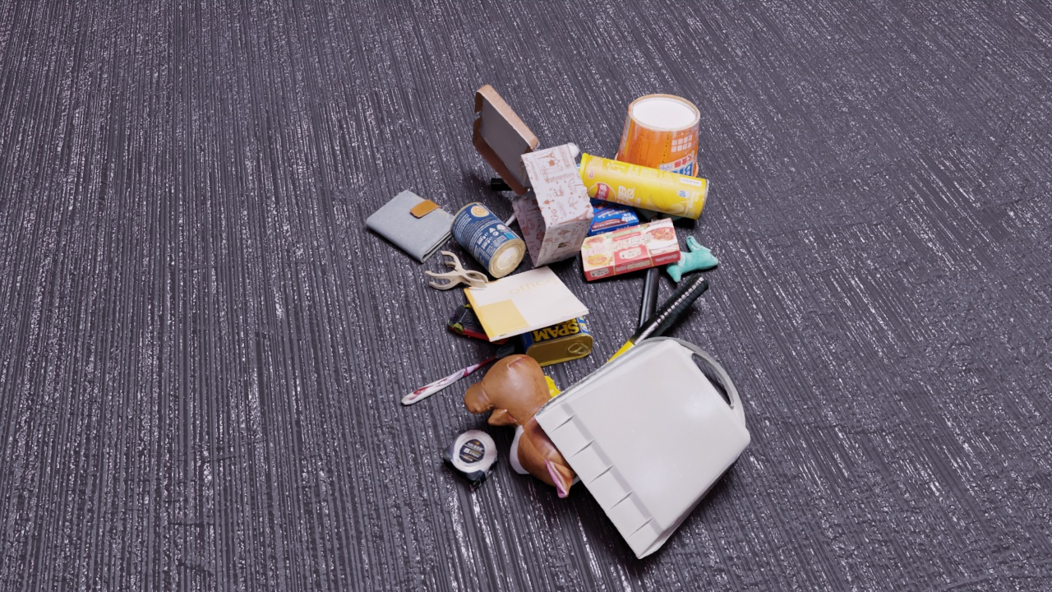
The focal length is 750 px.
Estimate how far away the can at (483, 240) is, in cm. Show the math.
Edges: (458, 211), (516, 268)
Physical span ≈ 13.2 cm
Span in pixels = √((516 - 458)² + (268 - 211)²) = 81 px
Distance from the camera = focal length × physical span / span in pixels = 750 × 13.2 / 81 = 122.2 cm
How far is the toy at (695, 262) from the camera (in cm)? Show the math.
Edges: (704, 246), (675, 282)
Physical span ≈ 7.5 cm
Span in pixels = √((704 - 675)² + (282 - 246)²) = 46 px
Distance from the camera = focal length × physical span / span in pixels = 750 × 7.5 / 46 = 122.3 cm
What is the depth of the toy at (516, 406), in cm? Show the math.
Edges: (469, 386), (569, 493)
Physical span ≈ 19.4 cm
Span in pixels = √((569 - 469)² + (493 - 386)²) = 146 px
Distance from the camera = focal length × physical span / span in pixels = 750 × 19.4 / 146 = 99.7 cm
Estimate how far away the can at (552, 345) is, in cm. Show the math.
Edges: (525, 353), (590, 334)
Physical span ≈ 10.1 cm
Span in pixels = √((590 - 525)² + (353 - 334)²) = 68 px
Distance from the camera = focal length × physical span / span in pixels = 750 × 10.1 / 68 = 111.4 cm
